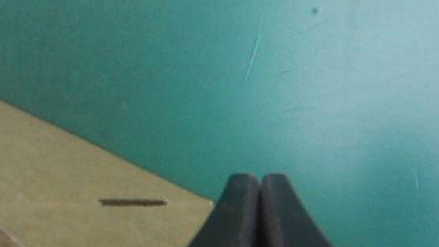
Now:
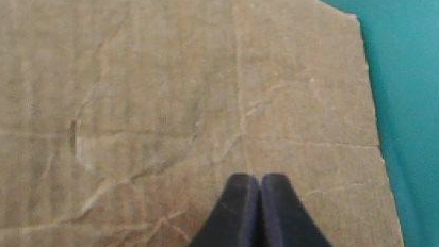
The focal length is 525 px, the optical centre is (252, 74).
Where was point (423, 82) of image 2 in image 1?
[237, 134]
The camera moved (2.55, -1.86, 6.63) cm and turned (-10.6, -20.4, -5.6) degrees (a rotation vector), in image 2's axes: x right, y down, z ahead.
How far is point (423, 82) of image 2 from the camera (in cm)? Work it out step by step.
In image 1: (237, 134)
Lens distortion: small
Without the rotation = (237, 134) rotated by (10.6, 20.4, 5.6) degrees = (429, 44)
Parallax in y = 44 - 82 = -38 px
Pixels from centre = 44 - 74 = -30 px
Depth = (focal length * move down - pixels from centre * move ahead) / parallax = (525 * (-1.86) - (-30) * 6.63) / (-38) = (-976.5 - (-198.9)) / (-38) = -777.6 / (-38) = 20.5 cm
